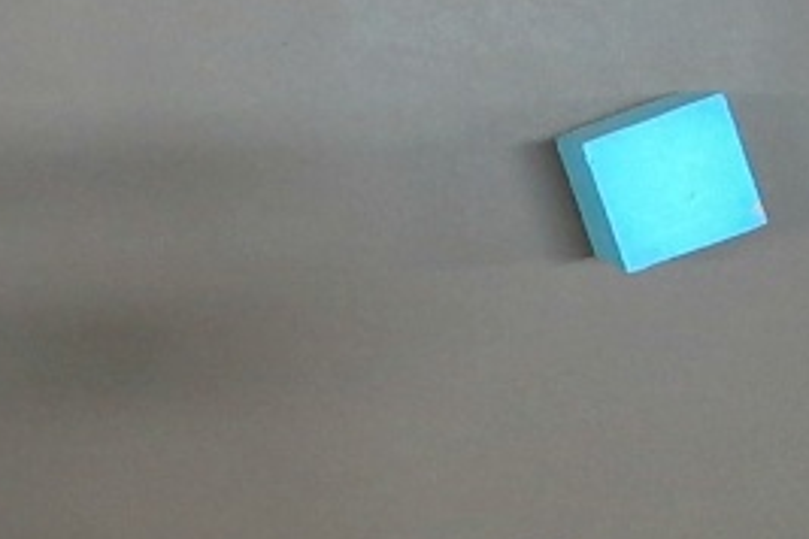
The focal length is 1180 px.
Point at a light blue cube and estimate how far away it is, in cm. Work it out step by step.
Location: (662, 183)
Edges: (636, 107), (687, 253)
Span in the image = sqrt((687 - 636)^2 + (253 - 107)^2) = 155 px
Real span ≈ 6.5 cm
Distance = focal length * real span / span in the image = 1180 * 6.5 / 155 = 49.5 cm
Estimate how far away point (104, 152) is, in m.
0.55
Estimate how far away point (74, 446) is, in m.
0.56
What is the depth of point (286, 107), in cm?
54.6
